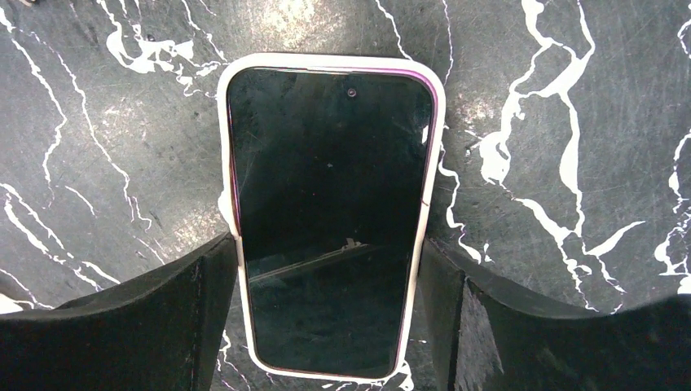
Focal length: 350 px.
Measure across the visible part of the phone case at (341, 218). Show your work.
True size ≈ 8.6 cm
Opposite edges: (220, 213), (426, 223)
Size in pixels = √((426 - 220)² + (223 - 213)²) = 206 px
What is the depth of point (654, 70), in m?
0.116
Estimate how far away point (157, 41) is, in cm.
12.3
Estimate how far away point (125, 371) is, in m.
0.068
